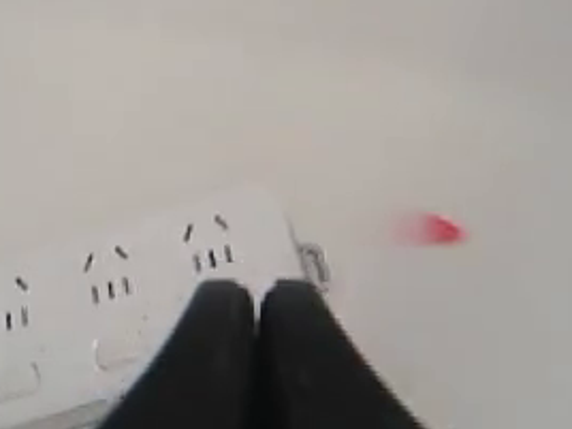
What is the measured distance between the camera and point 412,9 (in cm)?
47.0

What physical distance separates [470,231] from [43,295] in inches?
6.68

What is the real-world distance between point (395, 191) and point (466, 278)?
46mm

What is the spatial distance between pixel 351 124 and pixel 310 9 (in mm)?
65

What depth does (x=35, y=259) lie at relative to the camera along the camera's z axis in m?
0.423

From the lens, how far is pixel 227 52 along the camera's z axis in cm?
47.6

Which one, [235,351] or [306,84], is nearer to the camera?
[235,351]

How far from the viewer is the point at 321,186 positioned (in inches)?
17.32

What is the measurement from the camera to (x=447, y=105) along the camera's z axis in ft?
1.467

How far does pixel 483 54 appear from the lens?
0.455 metres

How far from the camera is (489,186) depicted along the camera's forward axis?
42.9 cm

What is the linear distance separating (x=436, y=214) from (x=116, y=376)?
141mm

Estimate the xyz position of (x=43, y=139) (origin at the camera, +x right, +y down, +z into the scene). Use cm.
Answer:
(-10.9, -3.4, 47.0)

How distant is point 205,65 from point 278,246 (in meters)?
0.113

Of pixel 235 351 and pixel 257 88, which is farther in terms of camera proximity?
pixel 257 88

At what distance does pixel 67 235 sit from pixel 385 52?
159 millimetres

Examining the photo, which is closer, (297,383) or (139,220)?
(297,383)

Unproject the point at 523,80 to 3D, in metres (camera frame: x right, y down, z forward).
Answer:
(0.100, -0.057, 0.446)

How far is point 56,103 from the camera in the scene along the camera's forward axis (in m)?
0.477

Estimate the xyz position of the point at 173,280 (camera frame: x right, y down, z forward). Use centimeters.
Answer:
(-4.3, 2.5, 40.5)

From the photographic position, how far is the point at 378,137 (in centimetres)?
44.6
